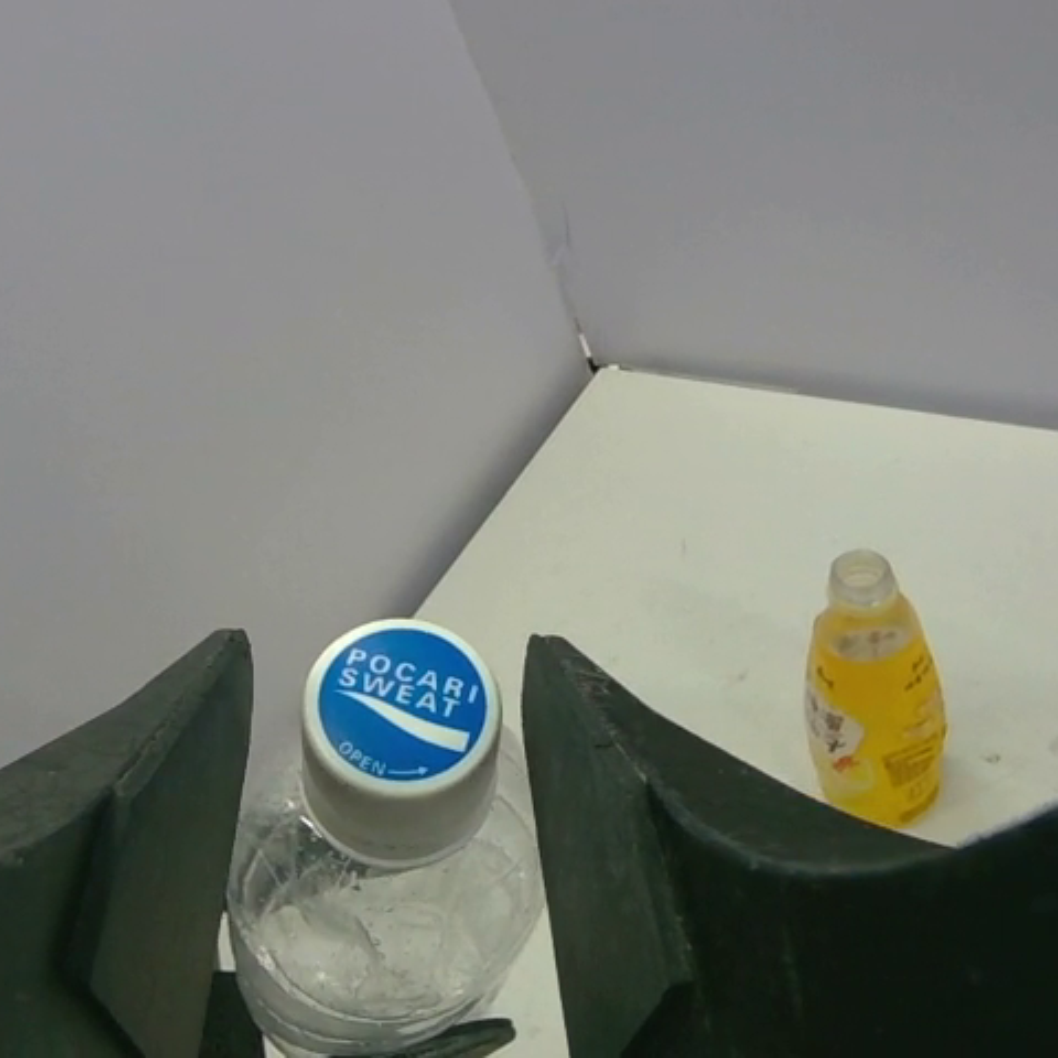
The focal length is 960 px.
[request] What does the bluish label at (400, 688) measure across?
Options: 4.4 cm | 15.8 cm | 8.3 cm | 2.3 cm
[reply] 2.3 cm
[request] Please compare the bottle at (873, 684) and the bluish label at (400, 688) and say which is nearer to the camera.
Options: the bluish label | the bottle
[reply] the bluish label
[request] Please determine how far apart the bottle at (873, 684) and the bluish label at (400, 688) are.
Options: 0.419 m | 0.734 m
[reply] 0.419 m
